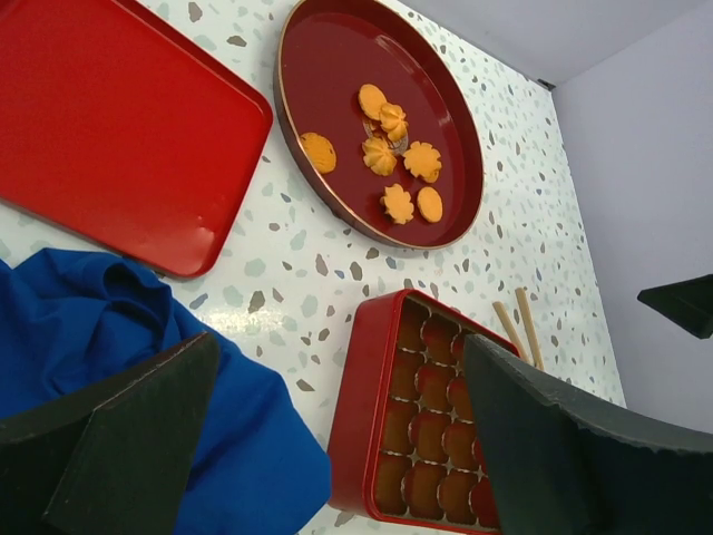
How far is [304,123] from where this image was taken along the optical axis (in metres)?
0.42

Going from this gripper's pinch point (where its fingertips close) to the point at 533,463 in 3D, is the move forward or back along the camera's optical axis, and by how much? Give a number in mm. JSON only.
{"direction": "back", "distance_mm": 59}

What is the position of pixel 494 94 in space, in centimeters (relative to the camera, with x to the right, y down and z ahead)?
(21.1, -28.6, 69.8)

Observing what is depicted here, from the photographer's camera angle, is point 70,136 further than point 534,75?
No

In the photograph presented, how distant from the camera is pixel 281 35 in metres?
0.39

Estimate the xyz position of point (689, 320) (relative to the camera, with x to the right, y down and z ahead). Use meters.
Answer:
(0.330, 0.050, 0.435)

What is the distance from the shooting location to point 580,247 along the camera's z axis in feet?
2.54

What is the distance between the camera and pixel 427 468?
359mm

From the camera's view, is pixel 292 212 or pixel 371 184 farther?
pixel 371 184

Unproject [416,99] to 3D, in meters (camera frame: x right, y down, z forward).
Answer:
(0.067, -0.218, 0.551)

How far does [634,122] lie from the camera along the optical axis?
0.79 meters

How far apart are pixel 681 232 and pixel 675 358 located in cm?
21.4

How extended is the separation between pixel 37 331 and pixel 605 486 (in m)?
0.26

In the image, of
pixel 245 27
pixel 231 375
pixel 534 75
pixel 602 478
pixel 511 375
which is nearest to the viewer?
pixel 602 478

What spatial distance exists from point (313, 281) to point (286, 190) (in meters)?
0.09

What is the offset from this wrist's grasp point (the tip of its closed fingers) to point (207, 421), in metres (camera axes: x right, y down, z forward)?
(-0.077, 0.058, 0.088)

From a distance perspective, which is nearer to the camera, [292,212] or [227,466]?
[227,466]

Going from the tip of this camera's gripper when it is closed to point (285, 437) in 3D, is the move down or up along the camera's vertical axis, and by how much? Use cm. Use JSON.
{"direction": "down", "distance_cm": 7.3}

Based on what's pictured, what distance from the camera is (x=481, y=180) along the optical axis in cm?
55.9

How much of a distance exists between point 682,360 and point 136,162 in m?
0.84

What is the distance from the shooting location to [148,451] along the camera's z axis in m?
0.10

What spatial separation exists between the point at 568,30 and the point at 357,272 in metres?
0.64

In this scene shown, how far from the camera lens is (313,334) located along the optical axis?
37.3 centimetres

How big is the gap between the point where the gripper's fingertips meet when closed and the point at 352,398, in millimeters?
225

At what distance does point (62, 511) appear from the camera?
70 millimetres

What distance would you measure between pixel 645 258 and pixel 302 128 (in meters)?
0.67

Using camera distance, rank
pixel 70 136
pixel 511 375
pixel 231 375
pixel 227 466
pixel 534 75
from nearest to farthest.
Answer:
pixel 511 375 → pixel 227 466 → pixel 231 375 → pixel 70 136 → pixel 534 75
